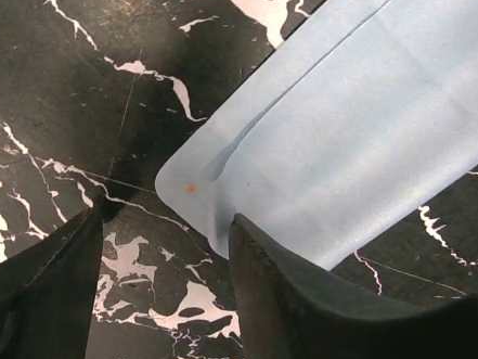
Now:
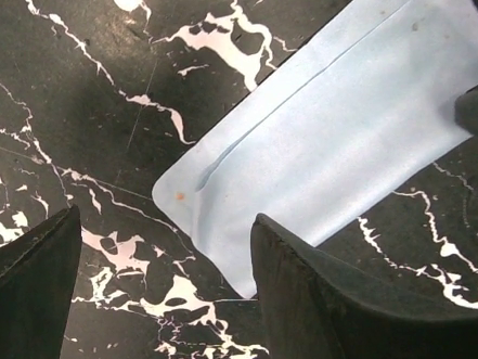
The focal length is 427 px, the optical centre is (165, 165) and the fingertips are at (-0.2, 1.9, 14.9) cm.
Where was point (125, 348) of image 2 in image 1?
out of view
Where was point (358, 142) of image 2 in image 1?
[420, 109]
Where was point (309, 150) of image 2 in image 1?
[354, 121]
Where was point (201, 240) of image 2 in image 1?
[218, 239]
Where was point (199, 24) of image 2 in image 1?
out of view
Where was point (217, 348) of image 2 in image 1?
out of view
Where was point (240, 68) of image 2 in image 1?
[260, 18]
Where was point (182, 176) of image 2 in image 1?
[192, 163]
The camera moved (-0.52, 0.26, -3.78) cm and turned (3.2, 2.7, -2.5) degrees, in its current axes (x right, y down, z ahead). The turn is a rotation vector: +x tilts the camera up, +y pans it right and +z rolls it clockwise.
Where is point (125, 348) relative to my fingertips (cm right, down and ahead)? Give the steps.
In image 1: out of view, so can't triangulate
Estimated depth ≈ 21.5 cm
Right of the camera = (x - centre x) · depth / focal length = (125 - 165) · 21.5 / 427 = -2.0 cm
Down from the camera = (y - centre y) · depth / focal length = (348 - 165) · 21.5 / 427 = 9.2 cm
From the fingertips = (right, down, depth) - fingertips = (-2.0, 9.2, 21.5) - (-0.2, 1.9, 14.9) = (-1.8, 7.3, 6.6) cm
Between the fingers? no
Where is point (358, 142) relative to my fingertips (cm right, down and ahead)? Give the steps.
In image 1: (420, 109)
Lens distortion: small
With the camera's turn undone = (420, 109) rotated by (-3.2, -2.7, 2.5) degrees = (394, 145)
Disparity in x = 394 - 358 = 36 px
Pixels from centre = 394 - 165 = 229 px
Depth = (focal length · move right - pixels from centre · move ahead) / disparity = (427 · (-0.52) - 229 · (-3.78)) / 36 = (-222.04 - (-865.62)) / 36 = 643.58 / 36 = 17.9 cm
Right of the camera = (x - centre x) · depth / focal length = (358 - 165) · 17.9 / 427 = 8.1 cm
Down from the camera = (y - centre y) · depth / focal length = (142 - 165) · 17.9 / 427 = -1.0 cm
From the fingertips = (right, down, depth) - fingertips = (8.1, -1.0, 17.9) - (-0.2, 1.9, 14.9) = (8.3, -2.9, 3.0) cm
Between the fingers? no
